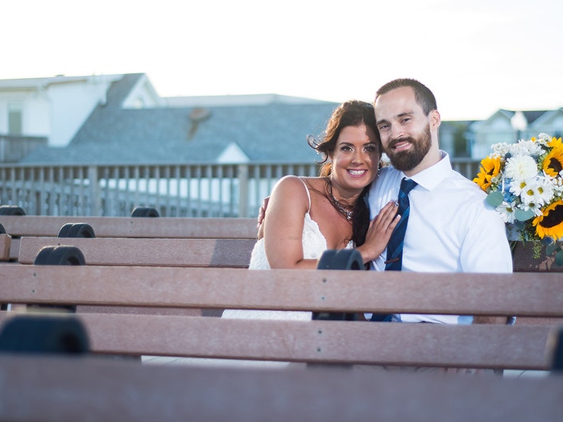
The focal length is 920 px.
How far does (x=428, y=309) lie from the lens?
2.58 meters

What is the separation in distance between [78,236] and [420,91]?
75.7 inches

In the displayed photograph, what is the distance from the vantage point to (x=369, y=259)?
12.0ft

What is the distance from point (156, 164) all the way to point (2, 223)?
4.01m

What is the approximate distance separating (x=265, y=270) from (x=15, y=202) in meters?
7.81

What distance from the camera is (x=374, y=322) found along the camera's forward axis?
2631mm

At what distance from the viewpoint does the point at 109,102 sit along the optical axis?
1541 inches

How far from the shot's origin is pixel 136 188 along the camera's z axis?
1003cm

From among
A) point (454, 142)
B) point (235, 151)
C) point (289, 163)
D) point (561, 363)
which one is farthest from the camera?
point (454, 142)

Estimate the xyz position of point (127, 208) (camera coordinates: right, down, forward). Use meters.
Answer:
(-1.79, -0.02, 10.74)

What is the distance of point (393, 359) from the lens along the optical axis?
259cm

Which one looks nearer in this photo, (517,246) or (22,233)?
(517,246)

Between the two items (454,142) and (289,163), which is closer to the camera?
(289,163)

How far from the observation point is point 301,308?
8.85 ft

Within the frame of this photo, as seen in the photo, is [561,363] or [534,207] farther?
[534,207]

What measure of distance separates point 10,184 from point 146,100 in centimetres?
3171

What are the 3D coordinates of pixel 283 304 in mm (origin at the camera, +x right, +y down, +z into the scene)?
(7, 275, 2719)

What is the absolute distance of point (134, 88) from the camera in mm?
39564

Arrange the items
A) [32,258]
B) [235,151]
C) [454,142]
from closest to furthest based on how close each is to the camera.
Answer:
[32,258]
[235,151]
[454,142]

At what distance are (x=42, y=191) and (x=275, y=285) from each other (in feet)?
25.1

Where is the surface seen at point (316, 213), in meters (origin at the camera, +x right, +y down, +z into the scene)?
(0.16, 0.01, 4.12)

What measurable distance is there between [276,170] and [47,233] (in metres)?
4.53

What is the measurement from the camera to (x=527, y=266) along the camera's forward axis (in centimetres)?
379
